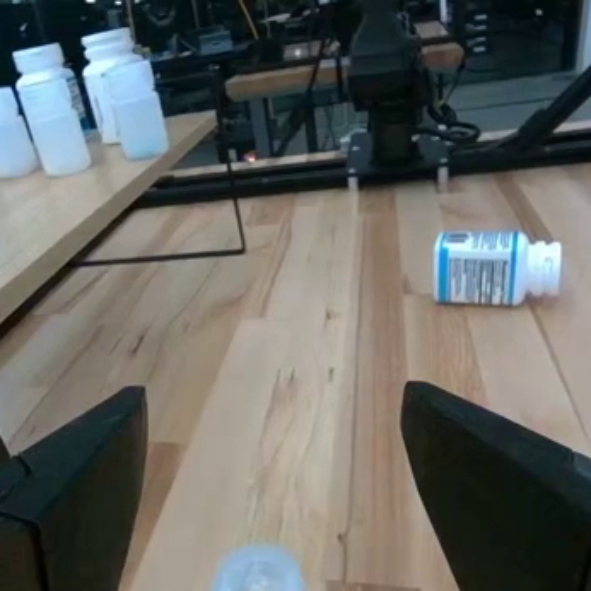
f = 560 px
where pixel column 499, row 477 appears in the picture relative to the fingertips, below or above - Below
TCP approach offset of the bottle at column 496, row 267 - 28.4 centimetres
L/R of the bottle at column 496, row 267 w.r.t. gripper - Right
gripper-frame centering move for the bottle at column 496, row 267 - 18.4 centimetres to the right, 4.8 centimetres down
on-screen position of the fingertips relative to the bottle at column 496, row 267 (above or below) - Below
